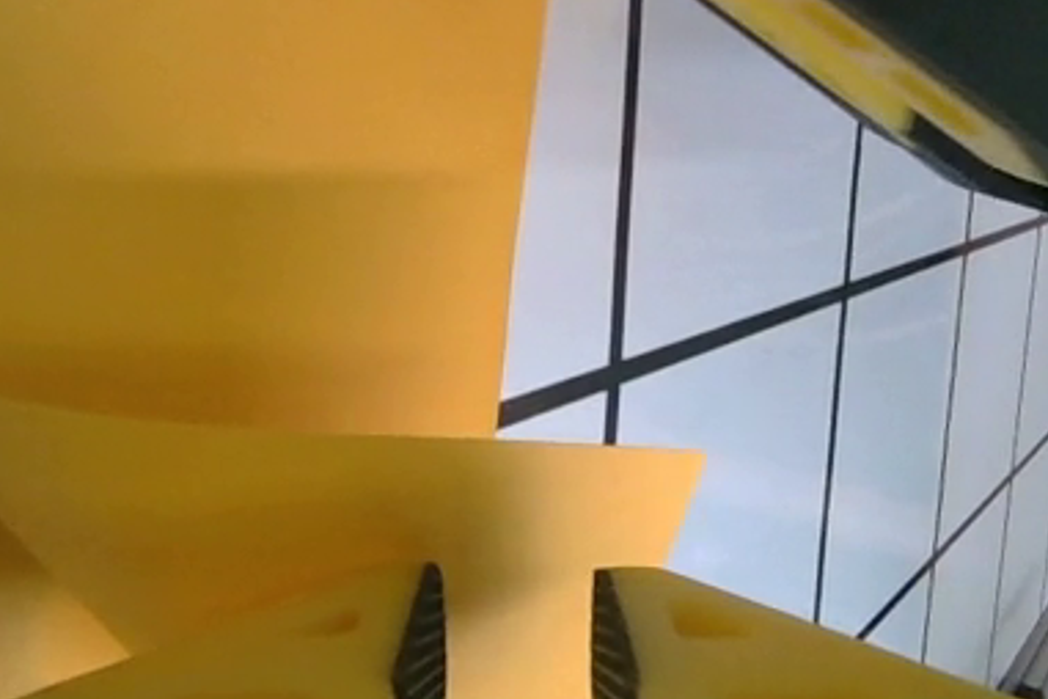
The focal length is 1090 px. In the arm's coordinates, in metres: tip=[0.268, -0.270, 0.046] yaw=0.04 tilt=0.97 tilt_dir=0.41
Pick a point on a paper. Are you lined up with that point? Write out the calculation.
Paper: pixel (125, 50)
Spot straight below the gripper: (451, 588)
Offset right in the image ≈ -0.010 m
Offset up in the image ≈ 0.048 m
Image right, in the arm's axes = (cos(yaw), sin(yaw)) = (cos(0.04), sin(0.04)) = (0.999, 0.040)
Image up, in the arm's axes = (-sin(yaw), cos(yaw)) = (-0.040, 0.999)
Move = offset right × image right + offset up × image up = -0.010 × (0.999, 0.040) + 0.048 × (-0.040, 0.999) = (-0.012, 0.048) m
Goal = tip + move = (0.268, -0.270) + (-0.012, 0.048) = (0.256, -0.222) m
Length of the move = √((-0.012)² + 0.048²) = 0.049 m
Lined up (within 0.02 m)? 0.049 ≥ 0.02, so no
